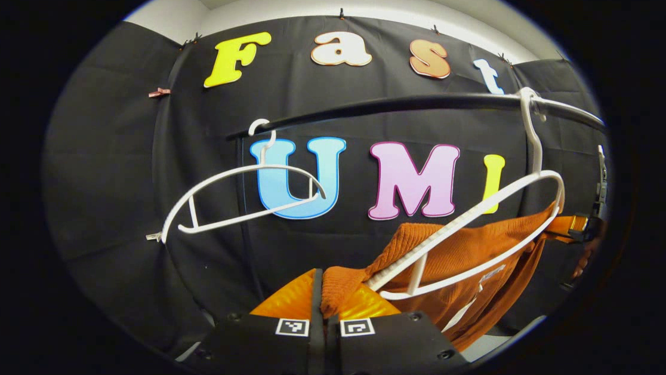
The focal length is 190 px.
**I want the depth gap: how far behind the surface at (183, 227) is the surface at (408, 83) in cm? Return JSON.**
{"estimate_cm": 39.8}

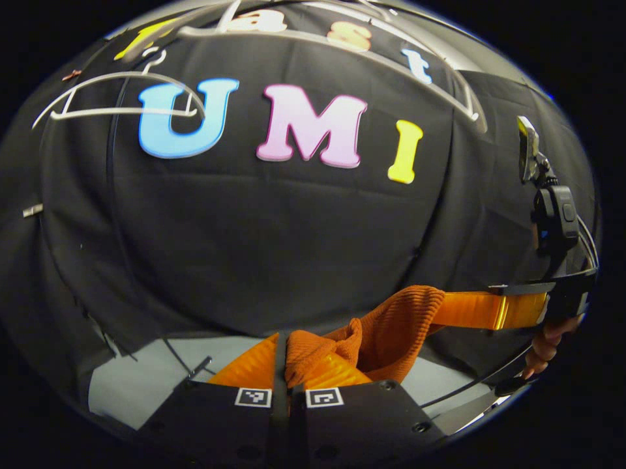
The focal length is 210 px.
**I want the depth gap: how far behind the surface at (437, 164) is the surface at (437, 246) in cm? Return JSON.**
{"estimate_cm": 14.5}

